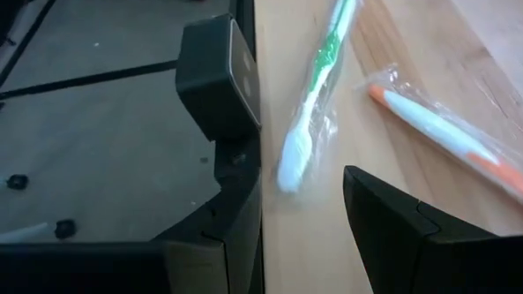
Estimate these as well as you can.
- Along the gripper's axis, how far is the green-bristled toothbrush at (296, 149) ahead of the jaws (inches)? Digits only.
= 1.6
